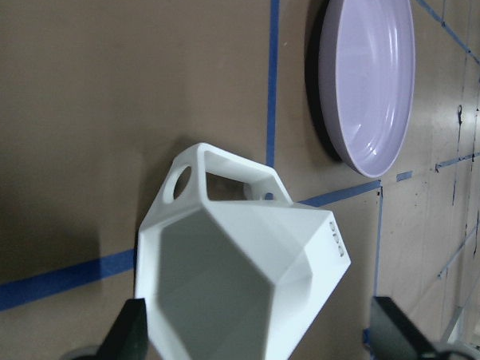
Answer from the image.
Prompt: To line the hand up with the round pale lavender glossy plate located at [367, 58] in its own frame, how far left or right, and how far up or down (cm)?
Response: 12.1 cm to the right, then 14.5 cm up

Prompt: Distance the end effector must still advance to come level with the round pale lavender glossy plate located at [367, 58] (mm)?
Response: roughly 219 mm

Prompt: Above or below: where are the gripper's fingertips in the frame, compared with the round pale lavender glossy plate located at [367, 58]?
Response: below

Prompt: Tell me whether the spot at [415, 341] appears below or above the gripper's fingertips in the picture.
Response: below

